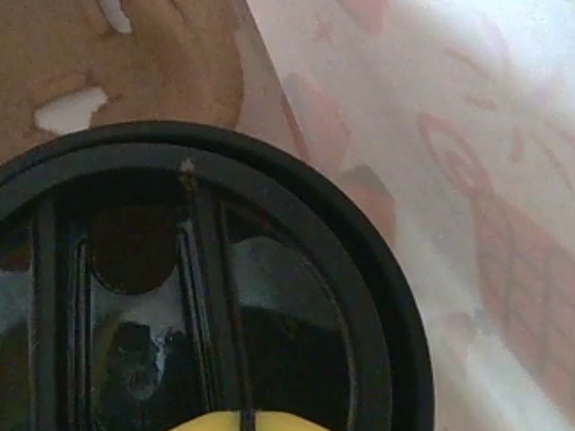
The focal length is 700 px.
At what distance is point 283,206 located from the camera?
0.370 feet

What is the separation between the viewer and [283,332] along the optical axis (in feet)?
0.37

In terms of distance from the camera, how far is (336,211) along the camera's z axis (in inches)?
4.54

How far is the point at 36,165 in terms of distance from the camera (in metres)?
0.11

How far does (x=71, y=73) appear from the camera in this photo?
0.19 m

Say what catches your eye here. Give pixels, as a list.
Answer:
- lidded cup (144,321)

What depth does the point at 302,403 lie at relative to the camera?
0.11m

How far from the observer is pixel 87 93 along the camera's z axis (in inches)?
7.72

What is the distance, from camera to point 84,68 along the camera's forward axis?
0.19 m
